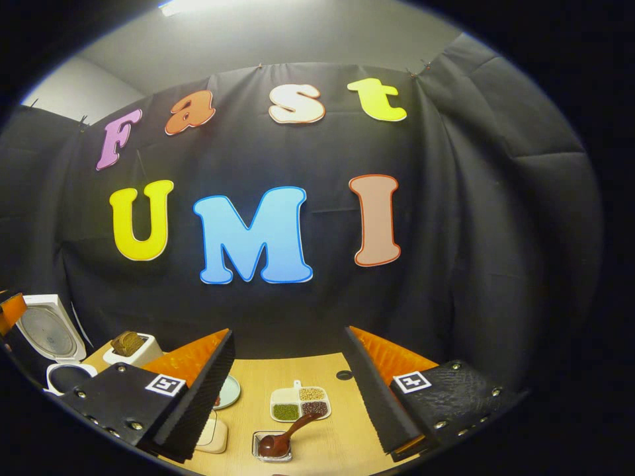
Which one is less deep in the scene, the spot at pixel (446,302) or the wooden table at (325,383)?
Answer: The closer one is the wooden table at (325,383).
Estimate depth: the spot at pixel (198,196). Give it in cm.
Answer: Maybe 55 cm.
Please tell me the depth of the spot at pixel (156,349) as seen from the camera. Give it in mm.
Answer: About 429 mm from the camera.
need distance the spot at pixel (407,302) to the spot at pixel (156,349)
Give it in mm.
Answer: 827 mm
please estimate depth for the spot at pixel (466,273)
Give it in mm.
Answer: 530 mm or so.
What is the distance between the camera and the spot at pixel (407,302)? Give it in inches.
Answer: 24 in, roughly.
